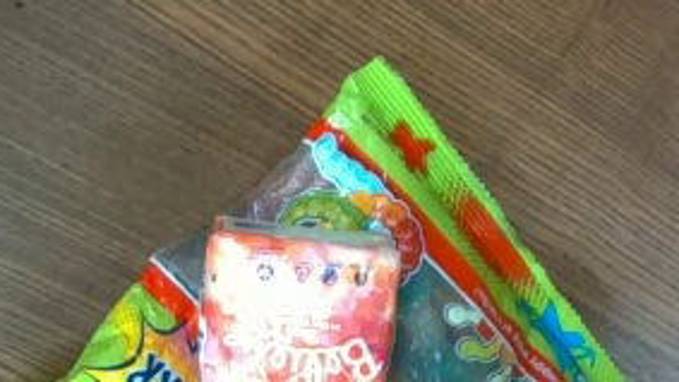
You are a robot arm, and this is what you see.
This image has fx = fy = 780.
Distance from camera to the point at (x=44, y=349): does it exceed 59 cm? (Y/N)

N

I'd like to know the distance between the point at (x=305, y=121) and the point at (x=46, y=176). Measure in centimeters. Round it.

9 cm

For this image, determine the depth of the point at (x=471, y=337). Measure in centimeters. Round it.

24 cm

